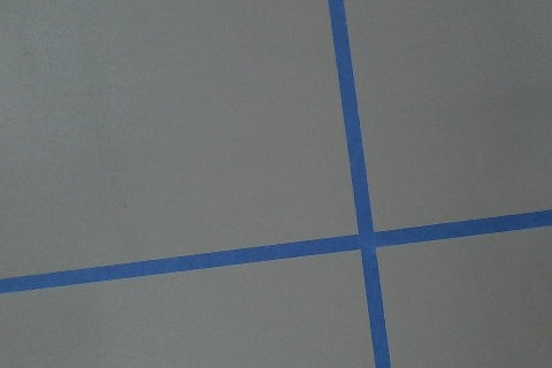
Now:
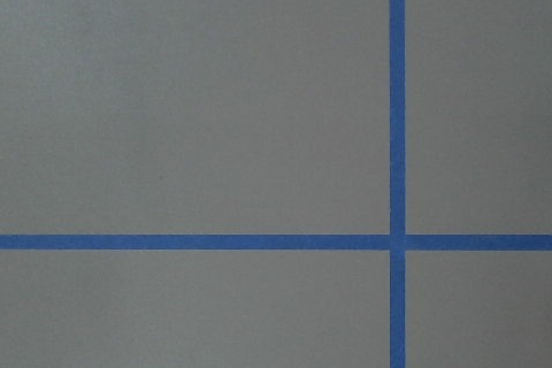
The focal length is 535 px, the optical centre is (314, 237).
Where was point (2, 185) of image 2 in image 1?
out of view
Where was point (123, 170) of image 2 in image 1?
[86, 203]
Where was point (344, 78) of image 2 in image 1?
[294, 85]
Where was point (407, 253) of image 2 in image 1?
[378, 250]
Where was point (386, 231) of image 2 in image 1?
[355, 231]
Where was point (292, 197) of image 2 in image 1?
[258, 209]
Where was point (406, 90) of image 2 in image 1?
[356, 89]
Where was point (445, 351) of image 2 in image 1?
[428, 342]
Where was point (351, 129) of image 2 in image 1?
[307, 134]
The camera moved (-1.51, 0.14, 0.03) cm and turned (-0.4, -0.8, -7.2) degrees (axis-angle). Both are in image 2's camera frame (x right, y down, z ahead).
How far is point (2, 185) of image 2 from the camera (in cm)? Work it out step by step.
In image 1: out of view, so can't triangulate
Depth by eye ≈ 37.3 cm
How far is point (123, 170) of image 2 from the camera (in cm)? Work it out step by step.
In image 1: (86, 203)
Lens distortion: small
With the camera's turn undone = (86, 203) rotated by (0.4, 0.8, 7.2) degrees = (101, 172)
Parallax in x = 101 - 123 = -22 px
Pixels from centre = 101 - 314 = -213 px
Depth = (focal length × move right - pixels from centre × move ahead) / parallax = (535 × (-1.51) - (-213) × 0.03) / (-22) = (-807.85 - (-6.39)) / (-22) = -801.46 / (-22) = 36.4 cm
